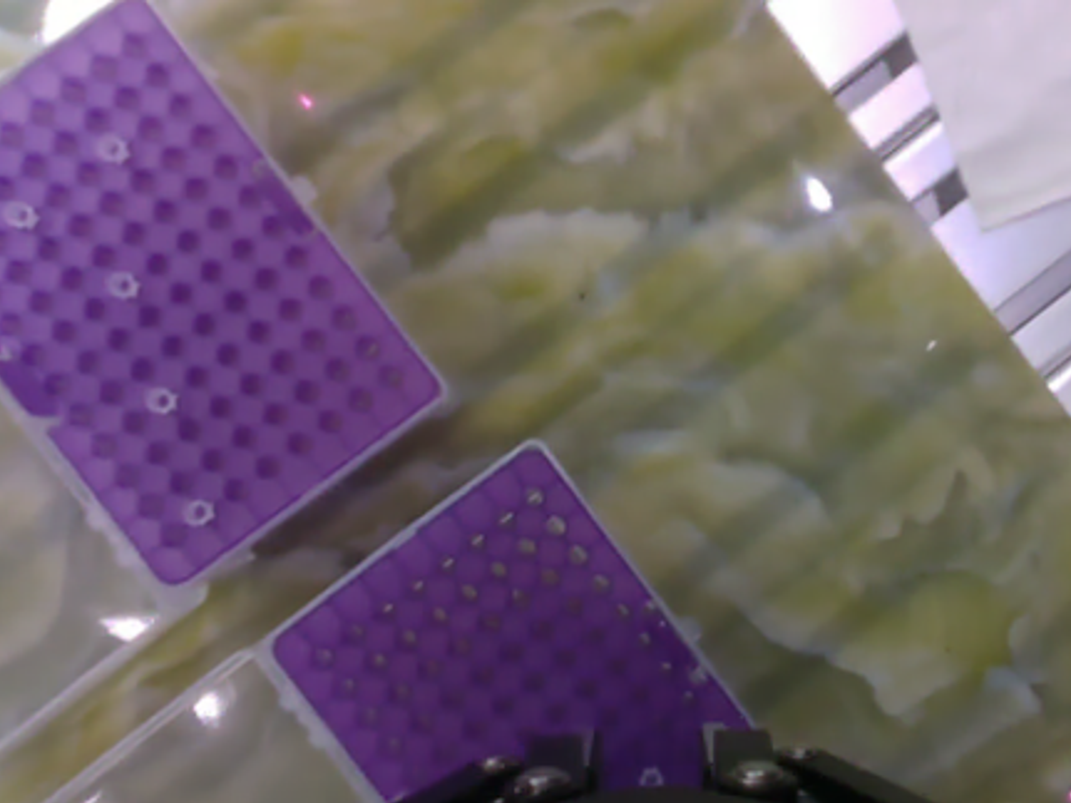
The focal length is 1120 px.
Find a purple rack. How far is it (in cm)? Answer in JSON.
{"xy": [162, 312], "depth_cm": 26.6}
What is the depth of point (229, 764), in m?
0.308
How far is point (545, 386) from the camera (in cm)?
31.8
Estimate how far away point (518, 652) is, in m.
0.267
